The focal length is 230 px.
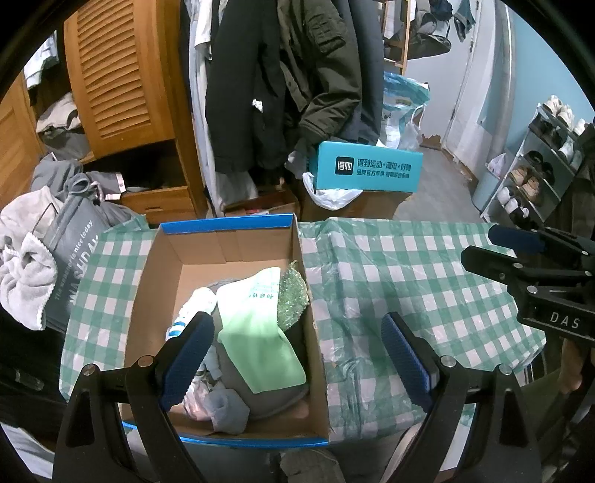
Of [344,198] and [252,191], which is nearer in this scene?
[344,198]

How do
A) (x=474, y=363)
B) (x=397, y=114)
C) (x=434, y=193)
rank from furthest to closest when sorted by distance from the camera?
1. (x=434, y=193)
2. (x=397, y=114)
3. (x=474, y=363)

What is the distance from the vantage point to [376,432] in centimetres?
23.2

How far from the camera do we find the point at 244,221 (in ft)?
1.121

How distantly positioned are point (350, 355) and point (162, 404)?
0.988ft

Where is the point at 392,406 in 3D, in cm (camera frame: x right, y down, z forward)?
(14.2, 23.1, 25.7)

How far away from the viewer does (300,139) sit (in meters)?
0.582

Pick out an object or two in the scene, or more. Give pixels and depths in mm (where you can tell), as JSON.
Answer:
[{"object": "glittery green scrubber", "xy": [294, 297], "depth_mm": 276}, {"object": "checked worktop", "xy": [391, 268], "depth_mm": 423}, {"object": "open cardboard box", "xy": [231, 256], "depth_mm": 405}, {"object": "white striped sock", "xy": [193, 308]}, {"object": "pale green cloth", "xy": [257, 334], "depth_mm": 276}]

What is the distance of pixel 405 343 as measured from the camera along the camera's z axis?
0.270 ft

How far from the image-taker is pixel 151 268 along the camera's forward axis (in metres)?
0.292

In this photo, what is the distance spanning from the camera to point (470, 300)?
1.271ft

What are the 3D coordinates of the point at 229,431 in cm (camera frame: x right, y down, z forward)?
(-8.0, 21.8, 20.0)

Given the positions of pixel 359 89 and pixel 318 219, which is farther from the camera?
pixel 318 219

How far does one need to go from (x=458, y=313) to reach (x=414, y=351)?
422mm

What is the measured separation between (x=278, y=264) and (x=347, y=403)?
26.7 centimetres

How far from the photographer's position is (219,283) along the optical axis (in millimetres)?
314

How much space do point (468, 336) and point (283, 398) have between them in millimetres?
371

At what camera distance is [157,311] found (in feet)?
0.965
